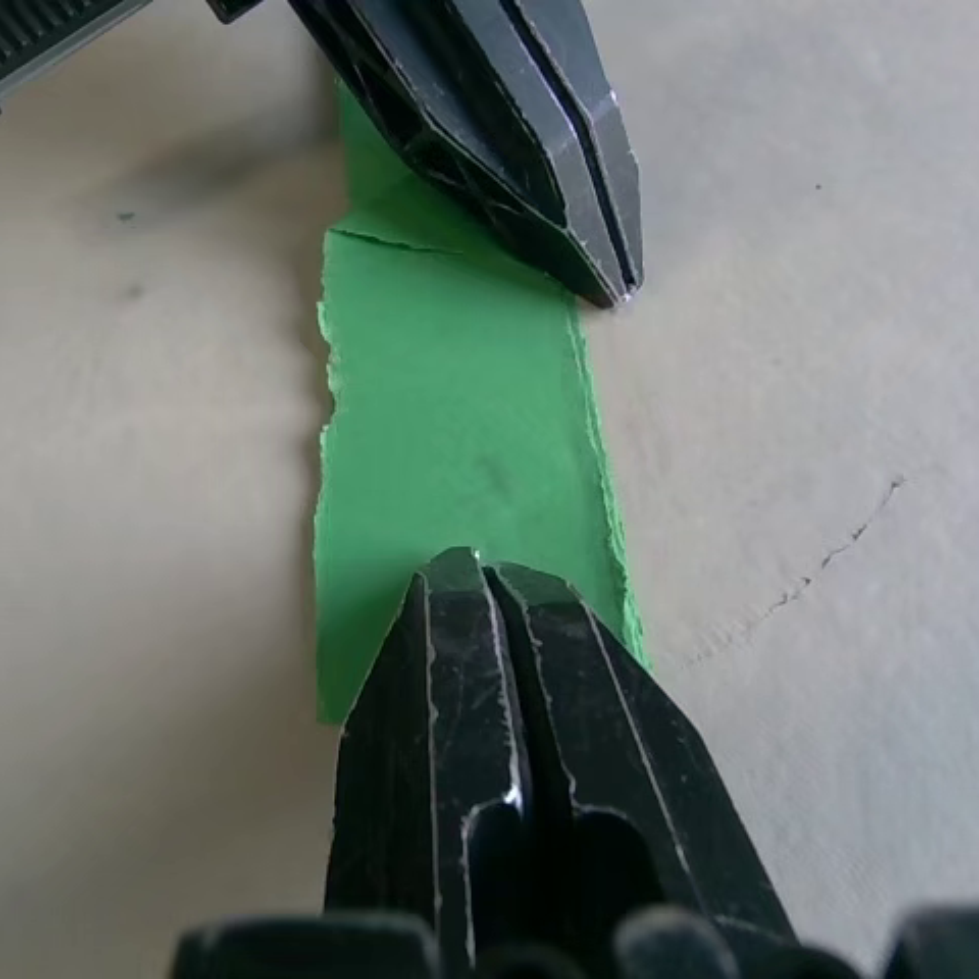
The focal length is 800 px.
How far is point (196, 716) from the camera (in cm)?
9.7
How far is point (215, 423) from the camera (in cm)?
11.4
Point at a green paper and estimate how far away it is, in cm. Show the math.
Location: (459, 439)
Opposite edges: (335, 409), (594, 402)
Apparent span = √((594 - 335)² + (409 - 402)²) = 259 px
Physical span ≈ 3.9 cm
Depth = focal length × physical span / apparent span = 800 × 3.9 / 259 = 12.0 cm
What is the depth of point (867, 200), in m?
0.142
